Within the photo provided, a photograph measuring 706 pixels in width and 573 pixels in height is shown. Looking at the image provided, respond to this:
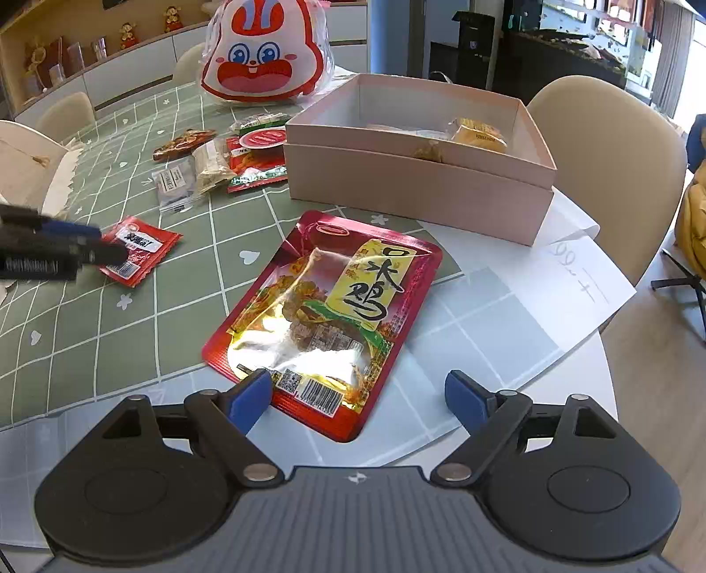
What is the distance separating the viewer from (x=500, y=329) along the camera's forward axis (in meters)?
0.18

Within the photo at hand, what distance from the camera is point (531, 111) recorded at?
545 millimetres

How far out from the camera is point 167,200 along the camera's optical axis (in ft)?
0.88

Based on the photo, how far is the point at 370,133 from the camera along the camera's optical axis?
0.664ft

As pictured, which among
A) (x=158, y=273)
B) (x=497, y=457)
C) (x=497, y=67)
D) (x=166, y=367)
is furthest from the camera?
(x=497, y=67)

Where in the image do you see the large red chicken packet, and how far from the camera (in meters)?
(322,317), 0.170 meters

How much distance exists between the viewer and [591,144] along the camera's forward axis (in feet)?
1.46

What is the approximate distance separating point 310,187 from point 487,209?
135mm

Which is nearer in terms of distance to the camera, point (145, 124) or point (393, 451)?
point (393, 451)

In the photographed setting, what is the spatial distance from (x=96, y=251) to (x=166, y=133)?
0.38 metres

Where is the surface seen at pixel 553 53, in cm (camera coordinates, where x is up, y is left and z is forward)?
(142.8, -114.4, 125.4)

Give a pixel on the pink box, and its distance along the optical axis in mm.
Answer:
(414,184), 220 mm

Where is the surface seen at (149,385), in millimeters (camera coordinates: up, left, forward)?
(-49, 117, 155)

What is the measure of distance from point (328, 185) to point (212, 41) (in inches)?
15.96

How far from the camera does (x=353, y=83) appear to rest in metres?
0.31

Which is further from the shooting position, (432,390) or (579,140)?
(579,140)

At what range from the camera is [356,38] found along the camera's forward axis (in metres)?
1.14

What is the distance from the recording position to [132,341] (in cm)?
17.2

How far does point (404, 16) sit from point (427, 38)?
0.34 m
